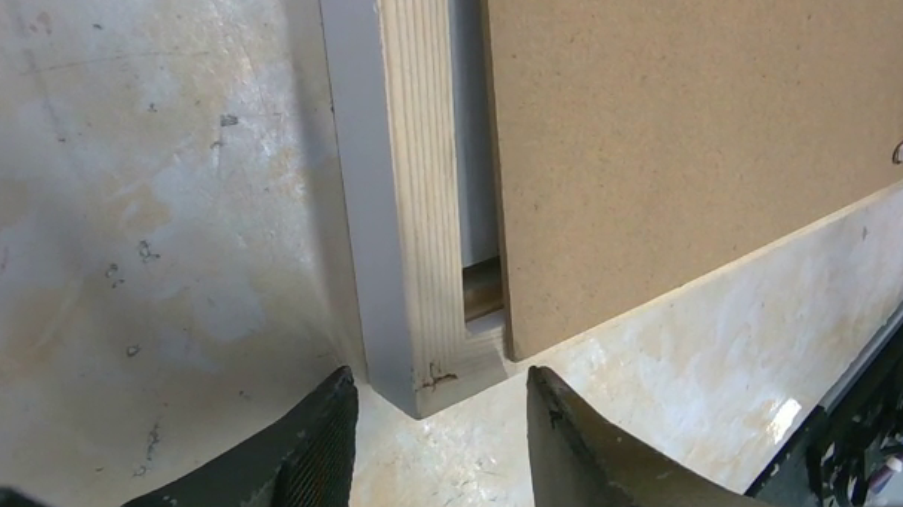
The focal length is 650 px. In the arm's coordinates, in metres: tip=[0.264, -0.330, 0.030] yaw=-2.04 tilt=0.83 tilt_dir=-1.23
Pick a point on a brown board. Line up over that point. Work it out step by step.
Brown board: at (725, 106)
Spot straight below the gripper: (442, 383)
Gap right in the image ≈ 0.087 m
Gap up in the image ≈ 0.062 m
Image right, in the arm's axes = (cos(yaw), sin(yaw)) = (cos(-2.04), sin(-2.04)) = (-0.452, -0.892)
Image up, in the arm's axes = (-sin(yaw), cos(yaw)) = (0.892, -0.452)
Move = gap right · image right + gap up · image up = 0.087 · (-0.452, -0.892) + 0.062 · (0.892, -0.452) = (0.016, -0.106) m
Goal = tip + move = (0.264, -0.330) + (0.016, -0.106) = (0.280, -0.436) m
Distance to move = √(0.016² + (-0.106)²) = 0.107 m
Lined up before the move (within 0.02 m)? 0.107 ≥ 0.02, so no
